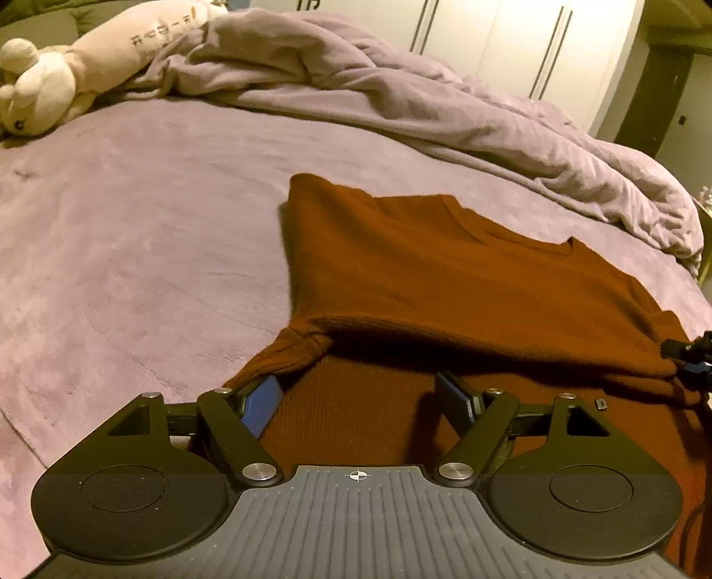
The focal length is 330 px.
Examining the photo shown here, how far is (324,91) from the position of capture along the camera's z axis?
0.505 metres

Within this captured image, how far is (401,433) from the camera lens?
0.149 m

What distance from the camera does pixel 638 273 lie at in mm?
397

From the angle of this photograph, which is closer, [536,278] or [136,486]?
[136,486]

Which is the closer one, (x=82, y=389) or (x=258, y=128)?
(x=82, y=389)

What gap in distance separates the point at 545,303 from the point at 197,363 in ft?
0.770

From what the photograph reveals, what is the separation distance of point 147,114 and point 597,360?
26.17 inches

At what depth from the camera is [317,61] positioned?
49.1 centimetres

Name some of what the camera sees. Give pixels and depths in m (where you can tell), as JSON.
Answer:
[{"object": "rust-brown sweater", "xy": [445, 285], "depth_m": 0.213}, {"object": "cream plush toy", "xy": [67, 76]}, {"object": "crumpled purple duvet", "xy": [423, 94], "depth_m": 0.488}]

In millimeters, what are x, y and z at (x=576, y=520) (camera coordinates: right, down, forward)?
(39, 41, 40)

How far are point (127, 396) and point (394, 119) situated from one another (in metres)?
0.537

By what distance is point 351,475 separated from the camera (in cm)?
6.1

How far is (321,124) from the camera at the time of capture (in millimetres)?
480

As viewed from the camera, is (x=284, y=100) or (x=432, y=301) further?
(x=284, y=100)

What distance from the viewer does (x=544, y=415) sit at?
0.281 ft

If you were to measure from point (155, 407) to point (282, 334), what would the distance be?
9.1 cm

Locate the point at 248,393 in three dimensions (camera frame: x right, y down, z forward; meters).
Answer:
(-0.037, 0.034, 0.108)

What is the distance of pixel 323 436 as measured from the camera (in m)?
0.142
